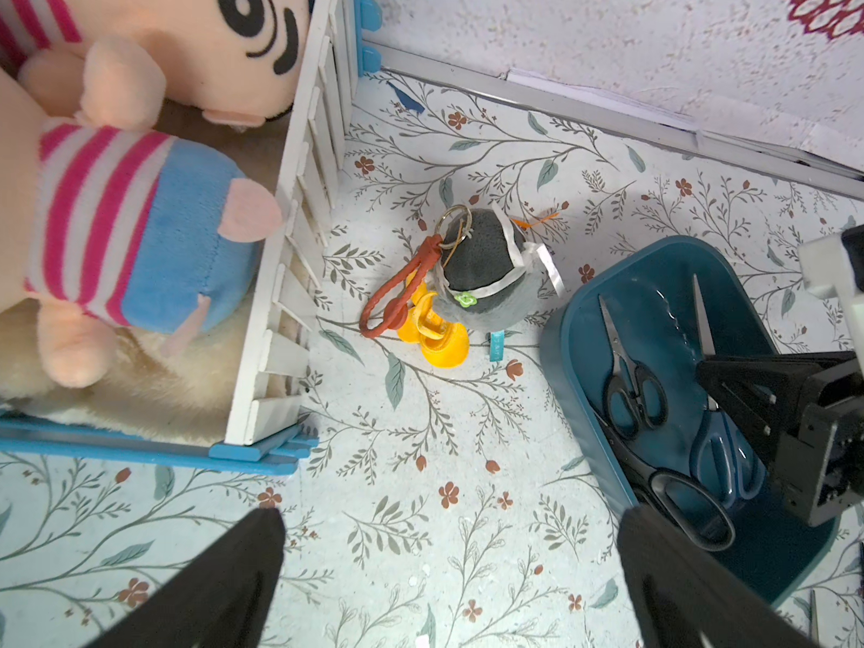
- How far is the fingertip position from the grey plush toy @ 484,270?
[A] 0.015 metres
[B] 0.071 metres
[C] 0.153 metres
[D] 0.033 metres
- [C]
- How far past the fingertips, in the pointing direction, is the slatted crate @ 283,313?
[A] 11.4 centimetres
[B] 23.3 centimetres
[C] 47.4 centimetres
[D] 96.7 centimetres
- [A]
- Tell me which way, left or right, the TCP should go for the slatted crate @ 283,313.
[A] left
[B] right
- [A]
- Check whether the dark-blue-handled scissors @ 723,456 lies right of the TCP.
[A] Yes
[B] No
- [A]
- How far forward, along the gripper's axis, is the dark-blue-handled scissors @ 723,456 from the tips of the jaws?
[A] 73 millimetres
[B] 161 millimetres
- [B]
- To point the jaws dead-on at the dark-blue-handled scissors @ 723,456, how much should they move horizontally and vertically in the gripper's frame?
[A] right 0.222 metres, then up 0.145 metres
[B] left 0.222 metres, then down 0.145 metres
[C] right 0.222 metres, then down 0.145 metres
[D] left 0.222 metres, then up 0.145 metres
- [C]
